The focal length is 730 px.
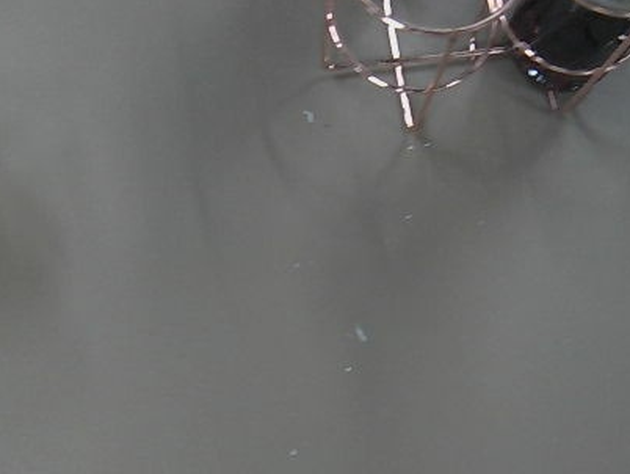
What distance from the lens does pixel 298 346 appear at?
0.390 metres

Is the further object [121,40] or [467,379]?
[121,40]

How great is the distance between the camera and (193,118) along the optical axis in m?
0.417

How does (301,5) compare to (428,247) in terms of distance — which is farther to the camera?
(301,5)

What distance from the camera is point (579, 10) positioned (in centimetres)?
35.2

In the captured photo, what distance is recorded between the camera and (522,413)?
385 millimetres

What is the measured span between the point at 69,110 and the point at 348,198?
0.161 meters

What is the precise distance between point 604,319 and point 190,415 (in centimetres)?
23.2

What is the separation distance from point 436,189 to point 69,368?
220 mm

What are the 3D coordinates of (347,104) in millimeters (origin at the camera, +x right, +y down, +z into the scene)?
(19, -76, 422)

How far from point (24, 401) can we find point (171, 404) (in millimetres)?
74

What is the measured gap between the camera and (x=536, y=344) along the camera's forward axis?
39.4 centimetres

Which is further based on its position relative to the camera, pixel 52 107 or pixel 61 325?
pixel 52 107

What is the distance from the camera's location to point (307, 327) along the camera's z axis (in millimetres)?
393

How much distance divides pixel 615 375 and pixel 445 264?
0.112 m

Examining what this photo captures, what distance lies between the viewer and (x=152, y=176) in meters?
0.409

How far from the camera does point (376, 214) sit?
40.8 centimetres

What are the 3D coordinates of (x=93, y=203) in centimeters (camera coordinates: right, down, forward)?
(-12.0, -1.8, 40.5)

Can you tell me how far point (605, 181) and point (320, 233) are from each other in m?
0.169

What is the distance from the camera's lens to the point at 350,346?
391mm

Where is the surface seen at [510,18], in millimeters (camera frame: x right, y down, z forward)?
(106, -118, 396)
